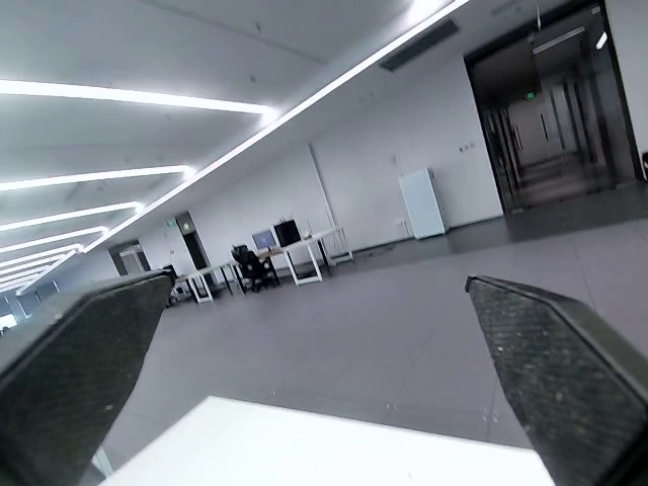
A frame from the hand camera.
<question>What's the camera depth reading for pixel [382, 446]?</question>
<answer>435 millimeters</answer>
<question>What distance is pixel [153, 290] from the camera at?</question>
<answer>91 millimeters</answer>
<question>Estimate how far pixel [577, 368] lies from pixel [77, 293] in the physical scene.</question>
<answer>112 millimeters</answer>
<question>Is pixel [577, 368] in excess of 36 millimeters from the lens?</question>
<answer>Yep</answer>
